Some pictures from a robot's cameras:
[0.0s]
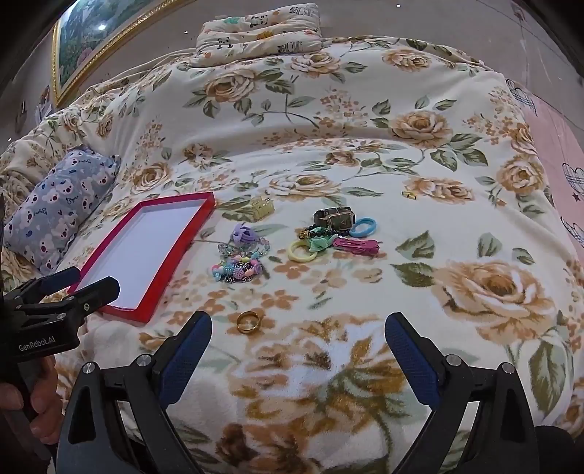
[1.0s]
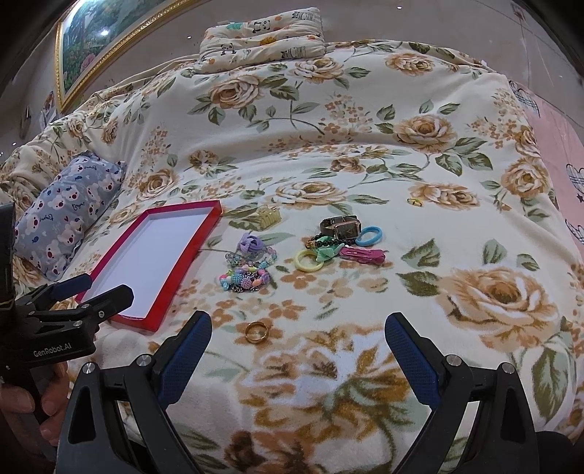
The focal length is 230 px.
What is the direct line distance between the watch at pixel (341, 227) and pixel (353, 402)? 21.9 centimeters
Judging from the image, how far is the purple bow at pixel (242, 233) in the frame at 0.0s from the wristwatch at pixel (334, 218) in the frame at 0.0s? 12.9 centimeters
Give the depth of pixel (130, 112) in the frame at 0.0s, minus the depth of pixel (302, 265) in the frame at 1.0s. 26.6 centimeters
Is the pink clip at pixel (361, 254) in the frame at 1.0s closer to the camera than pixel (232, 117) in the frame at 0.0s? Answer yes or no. Yes
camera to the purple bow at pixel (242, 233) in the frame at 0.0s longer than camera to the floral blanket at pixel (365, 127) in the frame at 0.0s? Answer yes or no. No
